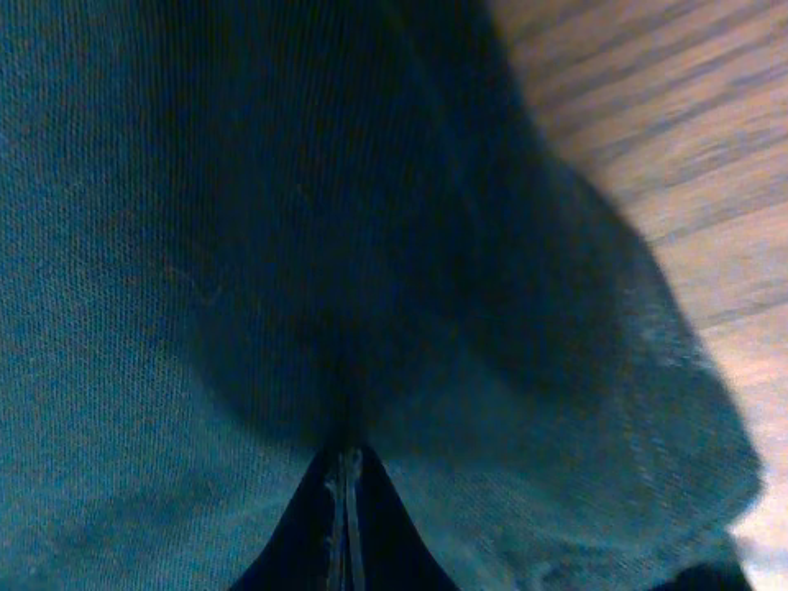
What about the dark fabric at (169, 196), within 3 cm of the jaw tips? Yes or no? No.
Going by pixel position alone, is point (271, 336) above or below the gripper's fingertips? Above.
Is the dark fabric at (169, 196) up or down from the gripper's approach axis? Up.
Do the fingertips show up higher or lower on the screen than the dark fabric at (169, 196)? Lower.
